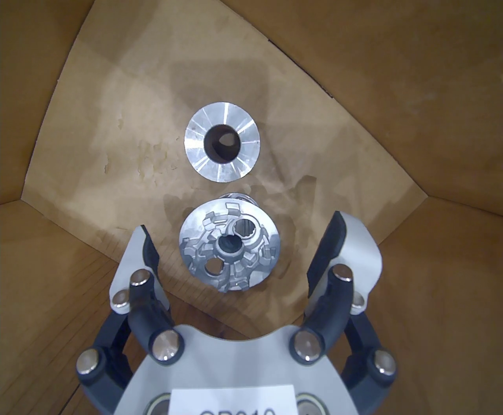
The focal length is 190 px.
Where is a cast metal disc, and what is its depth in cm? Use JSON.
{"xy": [228, 252], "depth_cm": 10.5}
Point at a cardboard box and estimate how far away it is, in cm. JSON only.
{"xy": [393, 79], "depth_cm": 7.3}
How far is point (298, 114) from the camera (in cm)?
13.3
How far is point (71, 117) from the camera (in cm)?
13.8
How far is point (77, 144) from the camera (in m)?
0.145
